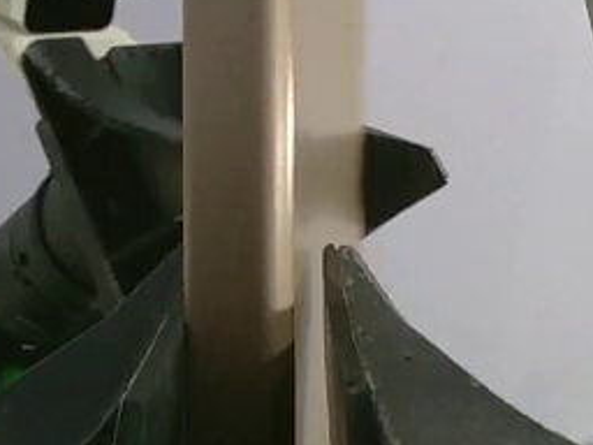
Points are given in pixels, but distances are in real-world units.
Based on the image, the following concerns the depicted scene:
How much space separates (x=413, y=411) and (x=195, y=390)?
1.44 inches

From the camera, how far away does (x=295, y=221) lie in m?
0.112

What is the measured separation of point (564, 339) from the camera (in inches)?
41.18

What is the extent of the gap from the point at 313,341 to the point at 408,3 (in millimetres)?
815

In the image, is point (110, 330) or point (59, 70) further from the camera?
point (59, 70)

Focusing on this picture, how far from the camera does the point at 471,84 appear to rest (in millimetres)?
936

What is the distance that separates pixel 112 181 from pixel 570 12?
773 mm

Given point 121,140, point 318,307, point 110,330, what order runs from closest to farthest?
point 110,330 → point 318,307 → point 121,140

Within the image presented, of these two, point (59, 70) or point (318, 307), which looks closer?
point (318, 307)

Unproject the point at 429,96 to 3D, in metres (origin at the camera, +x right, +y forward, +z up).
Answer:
(0.138, 0.927, 0.131)

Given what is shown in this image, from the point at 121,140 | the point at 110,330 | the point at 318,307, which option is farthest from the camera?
the point at 121,140

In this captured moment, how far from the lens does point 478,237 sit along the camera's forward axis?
3.218 feet

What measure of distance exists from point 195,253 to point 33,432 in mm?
38

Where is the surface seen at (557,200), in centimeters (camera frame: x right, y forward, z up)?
(28.8, 99.6, 2.5)

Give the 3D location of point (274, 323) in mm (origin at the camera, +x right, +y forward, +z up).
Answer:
(-3, 109, -12)

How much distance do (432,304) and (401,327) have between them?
89.3 cm

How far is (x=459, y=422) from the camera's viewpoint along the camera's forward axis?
0.079 m

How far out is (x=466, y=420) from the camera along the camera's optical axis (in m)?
0.080

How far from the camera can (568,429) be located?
1084 mm

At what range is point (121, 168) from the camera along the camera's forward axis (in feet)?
0.972

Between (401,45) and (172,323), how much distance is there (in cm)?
83.0

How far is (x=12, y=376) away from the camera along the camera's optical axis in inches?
15.42
